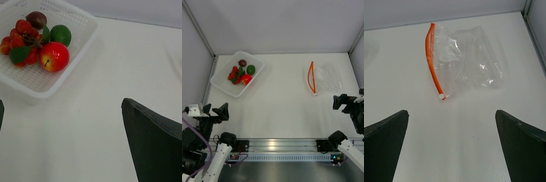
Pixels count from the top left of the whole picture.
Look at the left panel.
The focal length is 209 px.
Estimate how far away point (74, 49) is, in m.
0.661
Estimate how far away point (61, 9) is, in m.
0.647
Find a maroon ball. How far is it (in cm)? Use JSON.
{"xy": [36, 18], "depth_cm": 64.2}
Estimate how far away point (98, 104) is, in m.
0.551
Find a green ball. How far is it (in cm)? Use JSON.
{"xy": [61, 33], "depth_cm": 60.3}
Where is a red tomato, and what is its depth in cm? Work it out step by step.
Position in the image: (54, 56)
Edge pixels: (54, 41), (54, 72)
Apparent span = 72 − 41 = 31 px
Physical span ≈ 8.1 cm
Distance from the camera = focal length × physical span / apparent span = 209 × 8.1 / 31 = 54.6 cm
